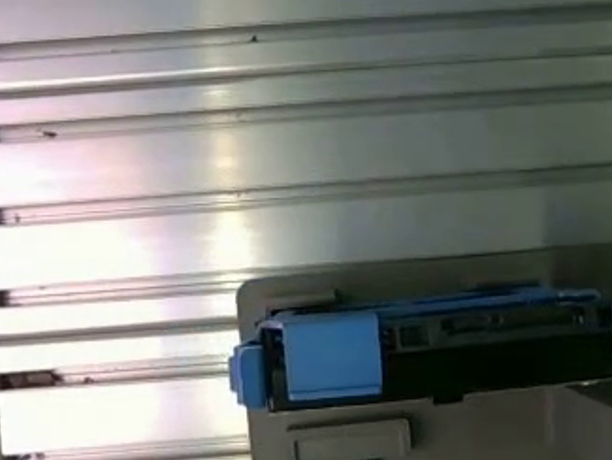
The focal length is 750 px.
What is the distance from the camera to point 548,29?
368mm

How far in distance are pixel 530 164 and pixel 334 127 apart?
9.8cm

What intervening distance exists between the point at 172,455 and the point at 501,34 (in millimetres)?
262

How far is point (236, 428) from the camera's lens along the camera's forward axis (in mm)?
362

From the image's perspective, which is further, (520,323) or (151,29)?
(151,29)

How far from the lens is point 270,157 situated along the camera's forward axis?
371 millimetres

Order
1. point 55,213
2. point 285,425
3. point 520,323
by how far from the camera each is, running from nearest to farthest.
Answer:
point 520,323 → point 285,425 → point 55,213

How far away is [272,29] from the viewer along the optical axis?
0.38 m

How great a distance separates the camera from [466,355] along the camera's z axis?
0.20m

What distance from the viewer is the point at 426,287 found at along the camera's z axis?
1.168 feet

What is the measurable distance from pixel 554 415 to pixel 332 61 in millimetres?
202

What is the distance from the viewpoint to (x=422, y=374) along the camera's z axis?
0.20m

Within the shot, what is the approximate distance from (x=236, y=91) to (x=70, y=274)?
120 mm

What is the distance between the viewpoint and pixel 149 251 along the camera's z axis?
0.37m

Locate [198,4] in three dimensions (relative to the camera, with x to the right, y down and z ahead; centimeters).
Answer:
(-5.2, -11.1, 37.8)

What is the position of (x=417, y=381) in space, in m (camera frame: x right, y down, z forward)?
(0.031, 0.042, 0.205)

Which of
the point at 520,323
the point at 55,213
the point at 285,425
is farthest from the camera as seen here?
the point at 55,213

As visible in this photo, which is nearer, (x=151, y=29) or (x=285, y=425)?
(x=285, y=425)

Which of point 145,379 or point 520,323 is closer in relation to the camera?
point 520,323

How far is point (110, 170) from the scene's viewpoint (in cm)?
37.5

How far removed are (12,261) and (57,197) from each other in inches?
1.50

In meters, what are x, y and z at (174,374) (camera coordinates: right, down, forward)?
(-0.064, 0.070, 0.366)

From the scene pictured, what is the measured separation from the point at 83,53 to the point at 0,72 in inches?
1.61
